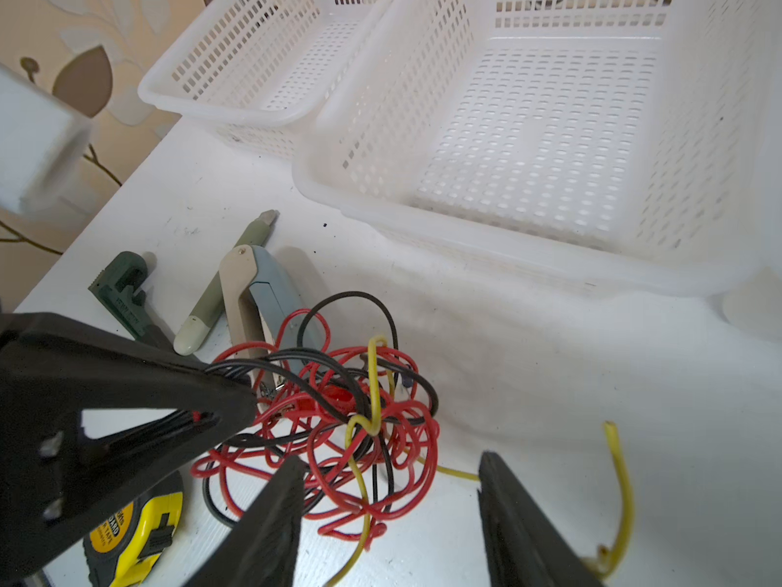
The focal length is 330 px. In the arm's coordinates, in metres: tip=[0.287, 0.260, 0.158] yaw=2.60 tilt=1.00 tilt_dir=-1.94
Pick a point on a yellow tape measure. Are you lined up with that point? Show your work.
Yellow tape measure: pixel (123, 547)
Where the gripper would land if lowered straight down: (429, 477)
Gap right in the picture ≈ -0.221 m
Gap up in the picture ≈ -0.037 m
Picture right, in the arm's axes = (cos(yaw), sin(yaw)) = (cos(2.60), sin(2.60)) = (-0.857, 0.516)
Picture up, in the arm's axes = (-sin(yaw), cos(yaw)) = (-0.516, -0.857)
Move = gap right · picture right + gap up · picture up = -0.221 · (-0.857, 0.516) + (-0.037) · (-0.516, -0.857) = (0.208, -0.082) m
Goal = tip + move = (0.287, 0.260) + (0.208, -0.082) = (0.495, 0.178) m
Distance to move = √(0.208² + (-0.082)²) = 0.224 m
Lined up (within 0.02 m)? 0.224 ≥ 0.02, so no
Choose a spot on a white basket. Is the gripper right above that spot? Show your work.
White basket: pixel (544, 135)
Where the gripper would land if lowered straight down: (429, 477)
Gap right in the picture ≈ 0.119 m
Gap up in the picture ≈ 0.265 m
Picture right, in the arm's axes = (cos(yaw), sin(yaw)) = (cos(2.60), sin(2.60)) = (-0.857, 0.516)
Picture up, in the arm's axes = (-sin(yaw), cos(yaw)) = (-0.516, -0.857)
Move = gap right · picture right + gap up · picture up = 0.119 · (-0.857, 0.516) + 0.265 · (-0.516, -0.857) = (-0.239, -0.166) m
Goal = tip + move = (0.287, 0.260) + (-0.239, -0.166) = (0.048, 0.094) m
Distance to move = √((-0.239)² + (-0.166)²) = 0.291 m
Lined up (within 0.02 m)? 0.291 ≥ 0.02, so no
